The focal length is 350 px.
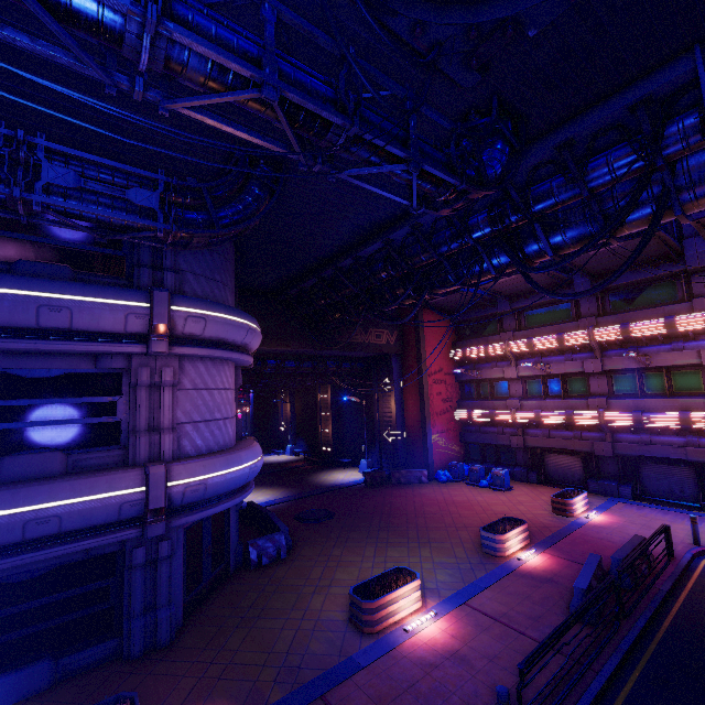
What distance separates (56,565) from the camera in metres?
8.52

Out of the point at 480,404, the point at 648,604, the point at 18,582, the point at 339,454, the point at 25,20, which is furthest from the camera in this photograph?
the point at 339,454

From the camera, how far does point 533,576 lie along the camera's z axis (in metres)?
11.8

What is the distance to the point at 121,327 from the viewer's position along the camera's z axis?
9.09m

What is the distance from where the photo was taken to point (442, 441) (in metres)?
26.2

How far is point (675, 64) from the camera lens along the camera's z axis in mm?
7031

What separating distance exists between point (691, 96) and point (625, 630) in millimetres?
12744

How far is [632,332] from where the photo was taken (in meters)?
18.7

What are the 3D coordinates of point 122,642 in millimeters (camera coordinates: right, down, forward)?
(-5783, 7308, 8875)

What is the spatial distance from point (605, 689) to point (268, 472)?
2603 cm

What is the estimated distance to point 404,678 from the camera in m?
7.86

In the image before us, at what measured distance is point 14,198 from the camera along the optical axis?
6.18m

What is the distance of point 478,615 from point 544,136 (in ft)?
42.8

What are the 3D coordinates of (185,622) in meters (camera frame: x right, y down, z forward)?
(-4.82, 7.80, 10.17)

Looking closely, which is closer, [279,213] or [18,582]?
[18,582]

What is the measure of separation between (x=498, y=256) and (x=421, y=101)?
835 centimetres

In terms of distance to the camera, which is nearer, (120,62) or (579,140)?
(120,62)

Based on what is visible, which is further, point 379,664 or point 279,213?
point 279,213

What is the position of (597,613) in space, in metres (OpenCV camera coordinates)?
(6.52, 6.93, 9.38)

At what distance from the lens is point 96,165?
712 cm

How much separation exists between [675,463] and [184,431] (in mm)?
22848

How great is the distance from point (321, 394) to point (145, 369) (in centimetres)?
2608

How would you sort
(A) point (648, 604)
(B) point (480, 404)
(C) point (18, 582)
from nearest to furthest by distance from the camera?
(C) point (18, 582) < (A) point (648, 604) < (B) point (480, 404)
